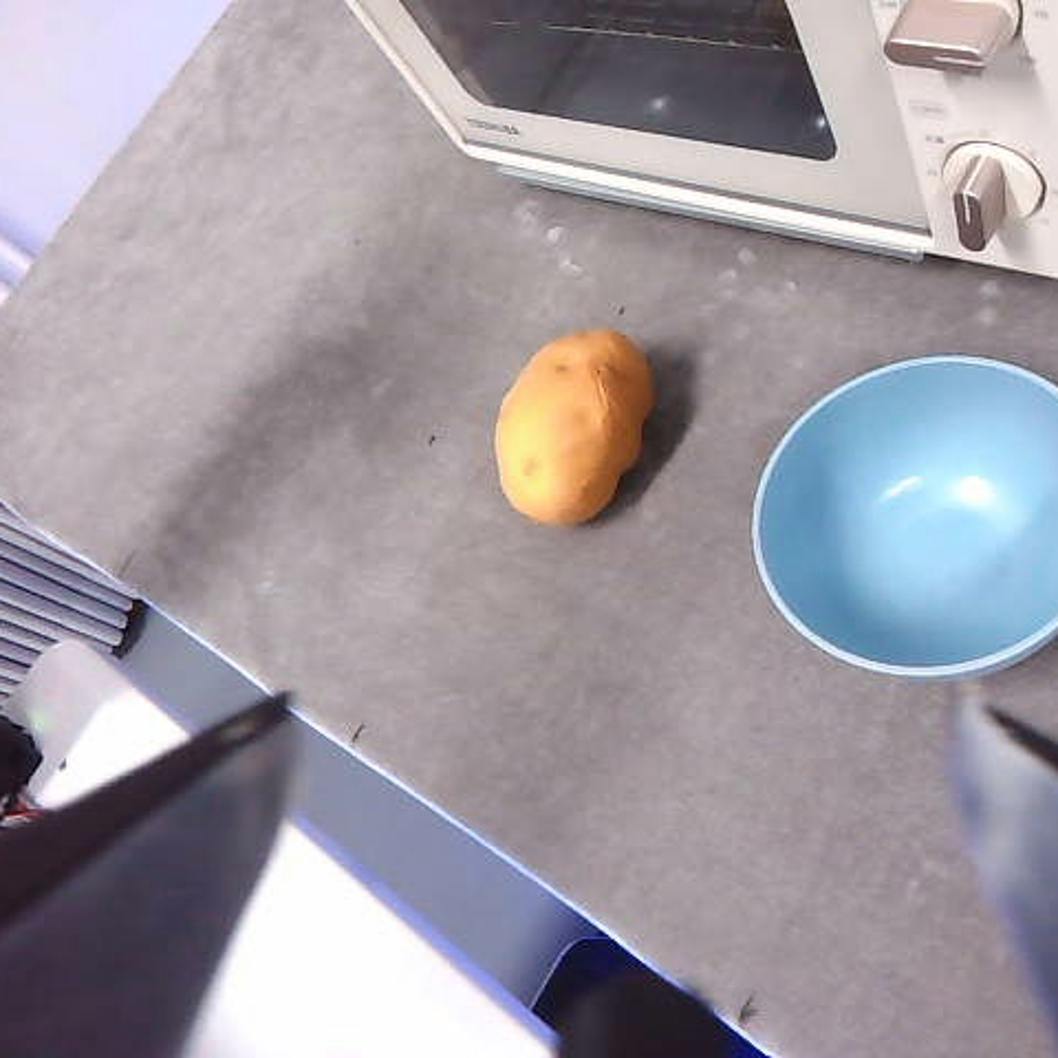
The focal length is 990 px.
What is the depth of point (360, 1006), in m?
0.413
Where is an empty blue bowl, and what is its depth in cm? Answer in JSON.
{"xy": [937, 514], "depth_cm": 39.4}
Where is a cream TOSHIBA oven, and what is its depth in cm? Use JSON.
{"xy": [851, 100], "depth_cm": 36.5}
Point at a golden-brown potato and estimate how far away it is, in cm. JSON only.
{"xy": [576, 426], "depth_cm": 43.1}
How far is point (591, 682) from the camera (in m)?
0.432
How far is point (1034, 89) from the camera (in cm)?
31.0
